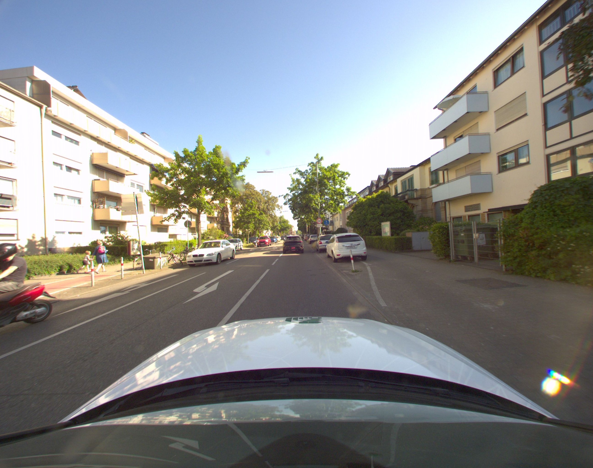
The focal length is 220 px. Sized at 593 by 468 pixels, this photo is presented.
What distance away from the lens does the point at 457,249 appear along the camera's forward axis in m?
8.68

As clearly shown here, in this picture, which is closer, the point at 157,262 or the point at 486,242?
the point at 486,242

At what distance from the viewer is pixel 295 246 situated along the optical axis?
18.0 metres

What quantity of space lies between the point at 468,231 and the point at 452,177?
13277 mm

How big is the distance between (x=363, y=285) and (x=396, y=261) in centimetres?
454

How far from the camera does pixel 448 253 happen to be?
906 centimetres

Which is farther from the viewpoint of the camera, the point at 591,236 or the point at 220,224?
the point at 220,224

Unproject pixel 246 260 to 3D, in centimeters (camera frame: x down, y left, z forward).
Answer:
(176, 351, 1440)

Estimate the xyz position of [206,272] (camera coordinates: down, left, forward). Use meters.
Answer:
(1.81, 4.40, 10.35)

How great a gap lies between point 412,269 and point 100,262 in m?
14.8

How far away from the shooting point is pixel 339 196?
23.3m

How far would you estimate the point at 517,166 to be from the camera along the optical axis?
43.7 feet

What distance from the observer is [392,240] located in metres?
14.2

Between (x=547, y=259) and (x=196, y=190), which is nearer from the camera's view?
(x=547, y=259)

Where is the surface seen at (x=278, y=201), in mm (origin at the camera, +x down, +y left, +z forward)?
(-8256, 5880, 59886)

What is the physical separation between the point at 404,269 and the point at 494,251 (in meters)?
2.61

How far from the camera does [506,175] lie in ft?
45.9

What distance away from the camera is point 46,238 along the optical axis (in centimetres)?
1728

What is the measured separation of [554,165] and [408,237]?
26.6 ft

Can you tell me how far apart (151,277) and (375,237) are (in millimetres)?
14546

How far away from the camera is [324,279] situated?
7442 millimetres

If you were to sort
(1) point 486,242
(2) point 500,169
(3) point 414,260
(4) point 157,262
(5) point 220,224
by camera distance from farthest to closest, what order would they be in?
(5) point 220,224, (2) point 500,169, (4) point 157,262, (3) point 414,260, (1) point 486,242

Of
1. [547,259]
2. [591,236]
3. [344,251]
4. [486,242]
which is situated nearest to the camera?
[591,236]
